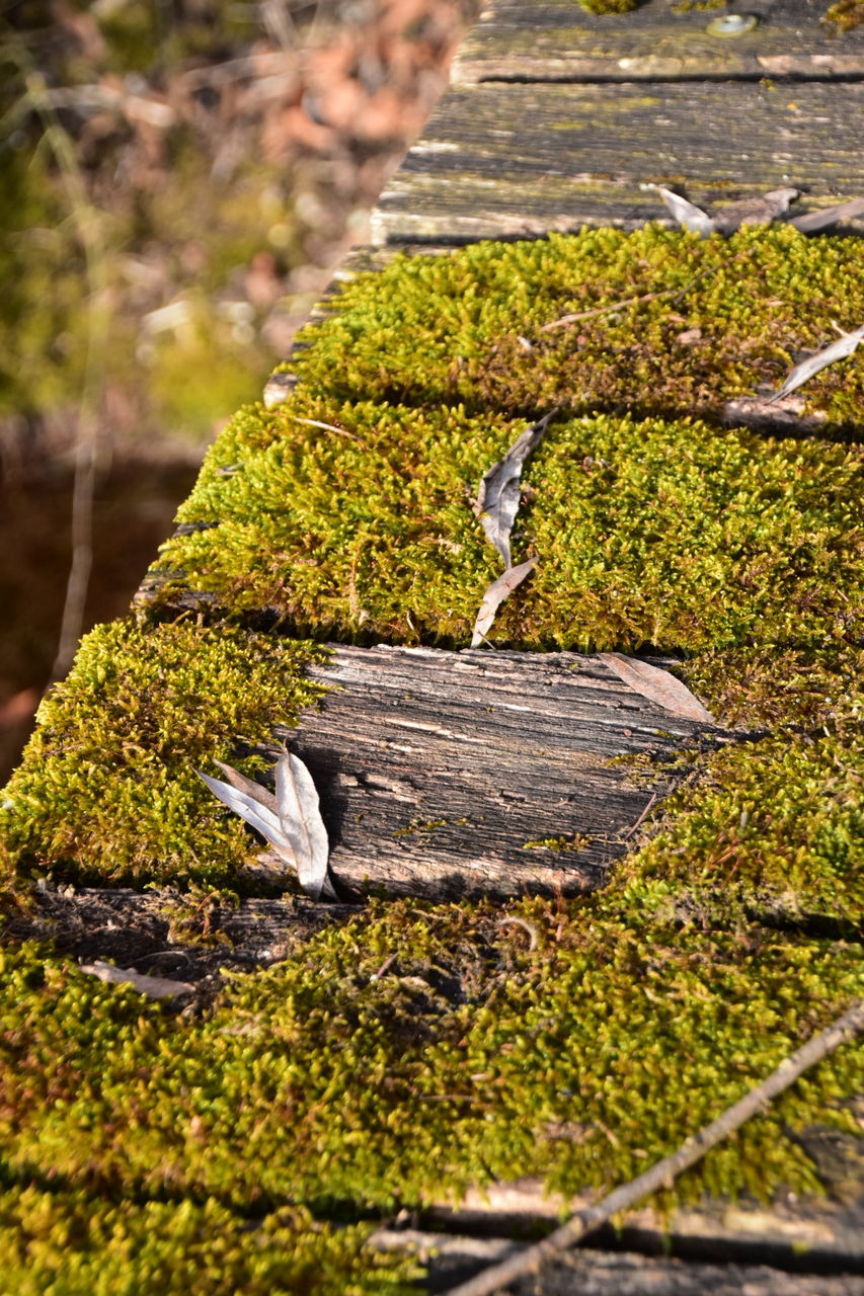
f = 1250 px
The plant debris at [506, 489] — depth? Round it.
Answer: Approx. 64 cm.
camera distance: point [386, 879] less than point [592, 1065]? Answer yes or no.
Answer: No.
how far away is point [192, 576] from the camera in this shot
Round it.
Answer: Approx. 64 cm.
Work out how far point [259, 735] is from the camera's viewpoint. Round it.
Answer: Approx. 58 cm.
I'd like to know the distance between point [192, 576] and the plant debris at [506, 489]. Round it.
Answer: Approx. 17 cm.
